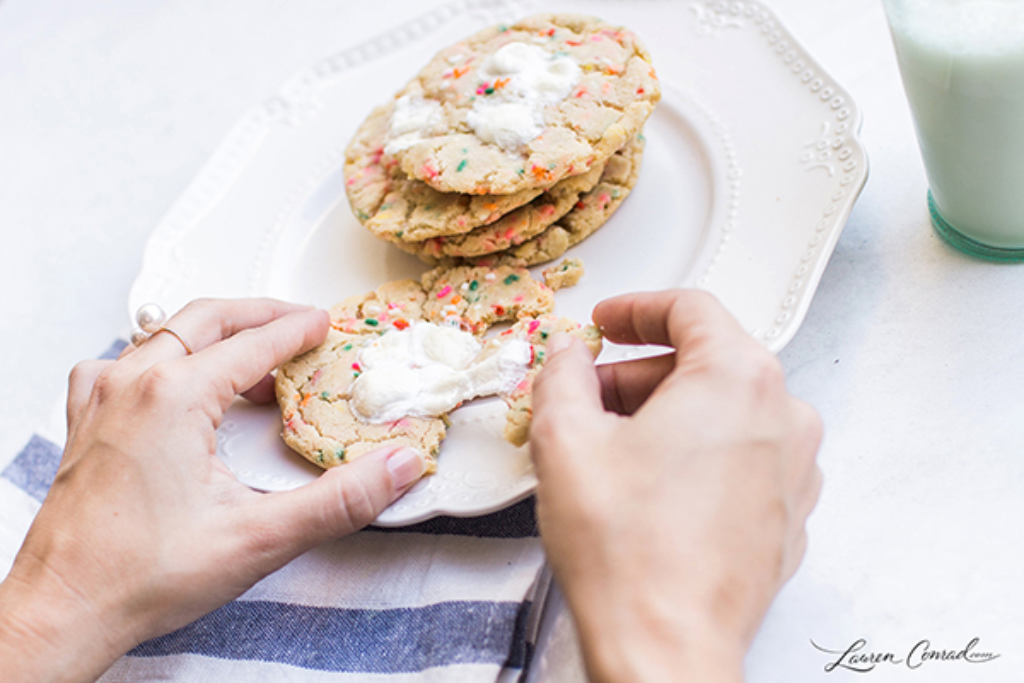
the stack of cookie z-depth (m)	0.384
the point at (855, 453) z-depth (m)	0.341
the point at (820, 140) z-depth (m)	0.385
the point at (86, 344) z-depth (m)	0.450
